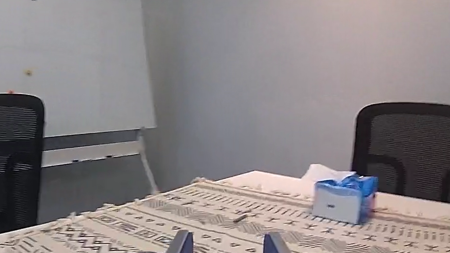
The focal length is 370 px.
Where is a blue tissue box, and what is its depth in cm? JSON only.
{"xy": [348, 199], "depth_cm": 66.0}
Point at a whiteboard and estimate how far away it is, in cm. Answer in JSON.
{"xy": [68, 46], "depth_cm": 178.9}
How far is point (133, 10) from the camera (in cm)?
212.6
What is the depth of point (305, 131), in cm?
180.1
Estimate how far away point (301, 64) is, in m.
1.783
